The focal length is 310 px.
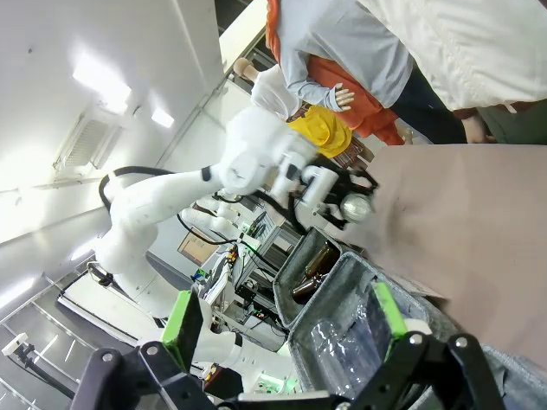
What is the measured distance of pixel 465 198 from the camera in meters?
0.51

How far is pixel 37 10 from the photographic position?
1.16 meters

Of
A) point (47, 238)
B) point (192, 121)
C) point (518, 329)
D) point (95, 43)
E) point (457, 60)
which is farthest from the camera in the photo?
point (192, 121)

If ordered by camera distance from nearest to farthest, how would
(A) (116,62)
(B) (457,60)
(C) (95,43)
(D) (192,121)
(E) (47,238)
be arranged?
1. (B) (457,60)
2. (C) (95,43)
3. (A) (116,62)
4. (E) (47,238)
5. (D) (192,121)

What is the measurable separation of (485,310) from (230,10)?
563.7 centimetres

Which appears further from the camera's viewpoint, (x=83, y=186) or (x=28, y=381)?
(x=83, y=186)

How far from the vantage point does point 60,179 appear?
245.0 centimetres

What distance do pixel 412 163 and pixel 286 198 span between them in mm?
378

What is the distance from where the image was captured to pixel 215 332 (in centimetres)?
85.2

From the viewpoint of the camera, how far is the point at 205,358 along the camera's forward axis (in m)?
0.82

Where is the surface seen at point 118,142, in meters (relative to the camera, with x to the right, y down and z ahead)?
(-1.730, -0.704, 3.179)

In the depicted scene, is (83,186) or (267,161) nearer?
(267,161)

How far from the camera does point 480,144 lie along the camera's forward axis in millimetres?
540

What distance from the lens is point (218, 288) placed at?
236.9cm

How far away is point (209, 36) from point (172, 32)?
918mm

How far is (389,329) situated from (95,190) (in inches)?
151.08

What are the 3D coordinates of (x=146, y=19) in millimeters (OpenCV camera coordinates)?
(-1063, -1561, 2180)

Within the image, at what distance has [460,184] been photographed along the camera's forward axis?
1.768ft

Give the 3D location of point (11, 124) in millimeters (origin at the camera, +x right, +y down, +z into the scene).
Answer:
(-1724, -541, 1514)

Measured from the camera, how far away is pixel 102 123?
2.59m

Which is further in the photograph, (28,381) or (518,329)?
(28,381)

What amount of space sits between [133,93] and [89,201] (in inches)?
55.51

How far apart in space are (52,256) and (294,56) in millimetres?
3505
